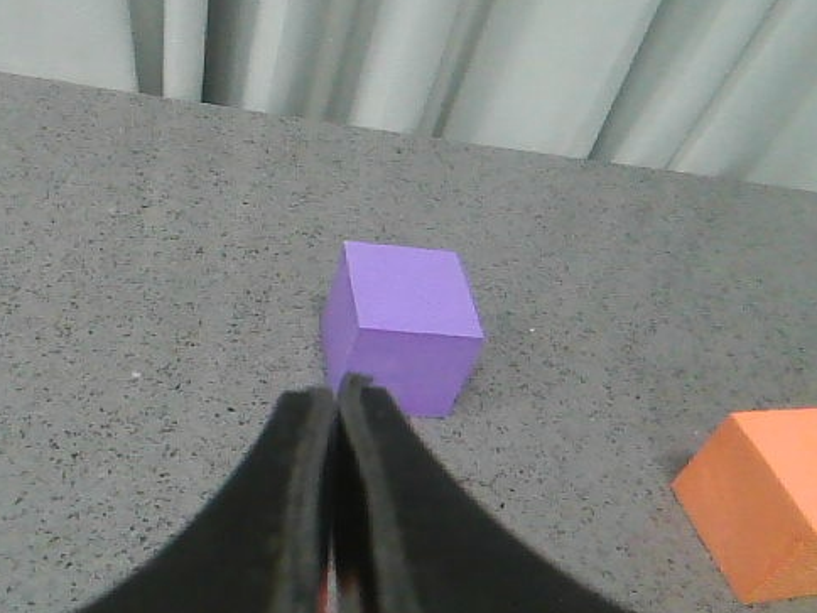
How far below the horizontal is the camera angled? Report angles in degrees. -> 41°
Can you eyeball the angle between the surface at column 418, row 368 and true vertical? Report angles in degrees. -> 1°
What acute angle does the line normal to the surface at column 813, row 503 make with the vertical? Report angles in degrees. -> 2°
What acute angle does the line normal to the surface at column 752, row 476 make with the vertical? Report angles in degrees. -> 88°
